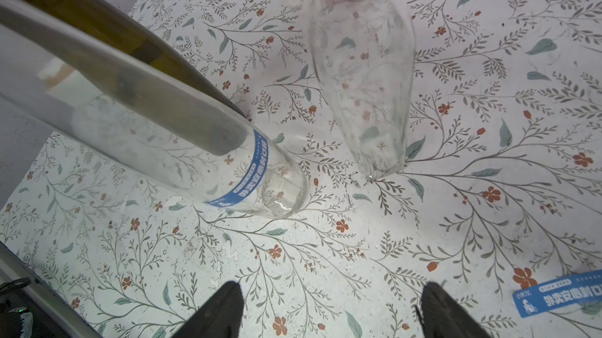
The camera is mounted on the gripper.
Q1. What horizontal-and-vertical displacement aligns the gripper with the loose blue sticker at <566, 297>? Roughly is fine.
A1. 21 cm right / 11 cm down

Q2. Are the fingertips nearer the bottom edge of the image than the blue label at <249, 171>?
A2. yes

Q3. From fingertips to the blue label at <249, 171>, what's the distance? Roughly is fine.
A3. 12 cm

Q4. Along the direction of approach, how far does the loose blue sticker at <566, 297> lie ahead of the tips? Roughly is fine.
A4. 8 cm

